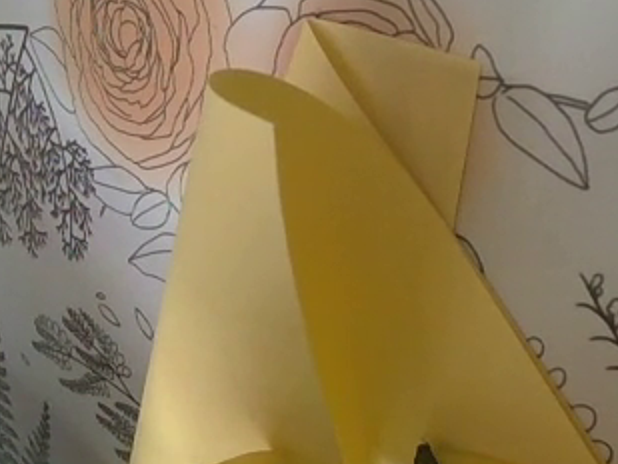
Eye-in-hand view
Is the separation between pixel (551, 431) and the camera under 200 millimetres? Return a boolean.
true
Does pixel (207, 205) lie beyond 200 millimetres of the camera? Return a boolean.
false
How far from the camera would you say pixel (391, 27) is? Reply in plain English.
Roughly 80 millimetres.
Which is further off, pixel (595, 295) or pixel (65, 227)? Reply in plain English.
The farther one is pixel (65, 227).
Is the gap between the camera and pixel (587, 409) smaller than 40 millimetres? Return a boolean.
false
How far is pixel (207, 205) away from pixel (333, 283)? Reply in plain English.
Approximately 18 millimetres.
